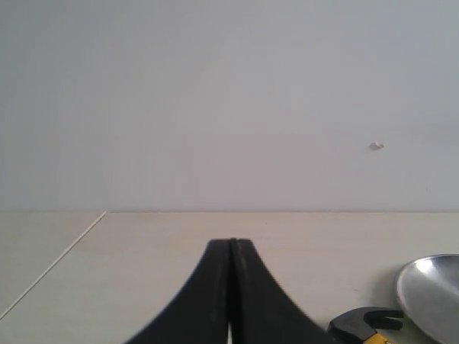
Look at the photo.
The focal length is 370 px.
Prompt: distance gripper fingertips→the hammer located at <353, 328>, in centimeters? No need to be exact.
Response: 33 cm

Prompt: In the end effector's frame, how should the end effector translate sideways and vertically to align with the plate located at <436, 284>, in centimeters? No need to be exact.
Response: right: 25 cm and down: 23 cm

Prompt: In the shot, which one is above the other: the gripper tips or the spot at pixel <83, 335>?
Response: the gripper tips

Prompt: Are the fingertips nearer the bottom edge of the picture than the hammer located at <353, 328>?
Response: no

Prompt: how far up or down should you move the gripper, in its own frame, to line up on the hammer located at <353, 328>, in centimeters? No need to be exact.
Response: down: 22 cm

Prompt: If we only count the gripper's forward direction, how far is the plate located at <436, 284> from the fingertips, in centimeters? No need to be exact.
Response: 29 cm

